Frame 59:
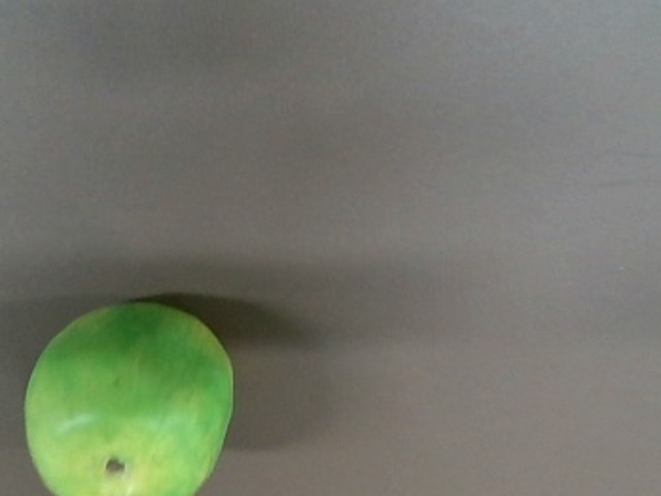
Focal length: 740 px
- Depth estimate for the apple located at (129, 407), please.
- From the viewpoint of this photo, the apple located at (129, 407) is 25.1 cm away.
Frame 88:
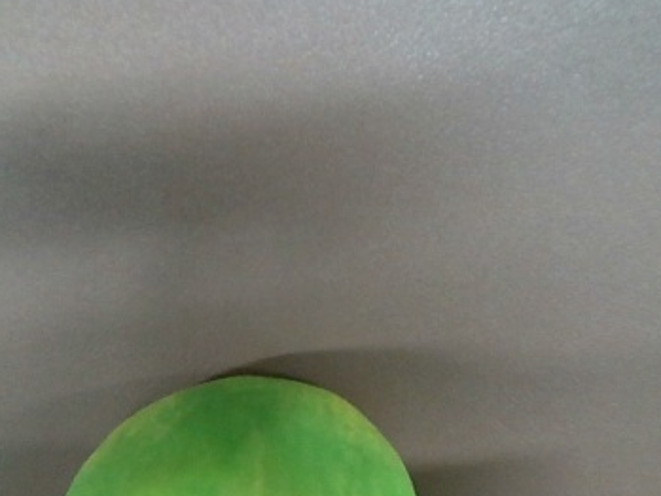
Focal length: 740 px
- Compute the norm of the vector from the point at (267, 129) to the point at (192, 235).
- The point at (267, 129) and the point at (192, 235) are 2.9 cm apart.
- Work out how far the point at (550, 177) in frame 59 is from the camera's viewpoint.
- The point at (550, 177) in frame 59 lies at roughly 27.3 cm from the camera.
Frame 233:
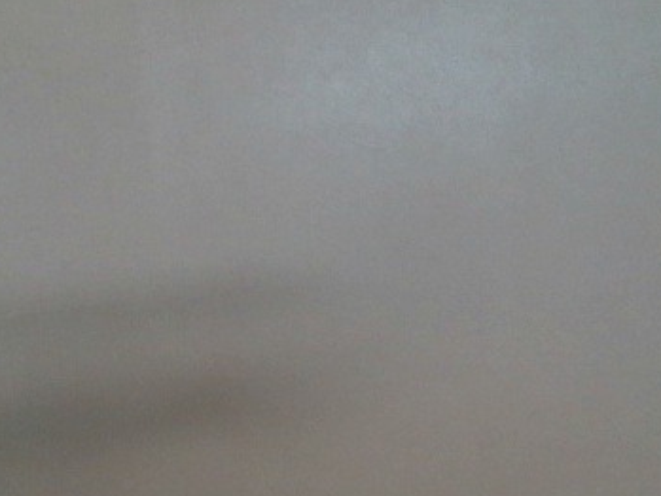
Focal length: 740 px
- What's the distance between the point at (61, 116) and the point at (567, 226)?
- Straight-line distance, the point at (61, 116) to the point at (567, 226): 45.4 cm.
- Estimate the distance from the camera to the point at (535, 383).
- From the viewpoint of this photo, the point at (535, 383) is 67.8 cm away.
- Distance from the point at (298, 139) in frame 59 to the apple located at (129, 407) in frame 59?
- The distance separating the apple located at (129, 407) in frame 59 and the point at (298, 139) in frame 59 is roughly 11.4 cm.
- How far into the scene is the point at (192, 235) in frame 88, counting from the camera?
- Seen from the camera, the point at (192, 235) in frame 88 lies at a depth of 16.5 cm.
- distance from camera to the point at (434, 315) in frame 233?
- The point at (434, 315) in frame 233 appears at a camera distance of 66.7 cm.
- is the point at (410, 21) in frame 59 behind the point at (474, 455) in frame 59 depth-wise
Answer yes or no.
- no
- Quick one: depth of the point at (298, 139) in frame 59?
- Relative to the camera, the point at (298, 139) in frame 59 sits at a depth of 27.2 cm.
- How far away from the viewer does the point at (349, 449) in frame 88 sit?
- The photo places the point at (349, 449) in frame 88 at a depth of 14.3 cm.
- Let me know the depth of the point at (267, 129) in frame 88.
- The estimated depth of the point at (267, 129) in frame 88 from the camera is 15.9 cm.
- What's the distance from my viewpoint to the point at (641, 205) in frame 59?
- The point at (641, 205) in frame 59 is at a depth of 27.5 cm.
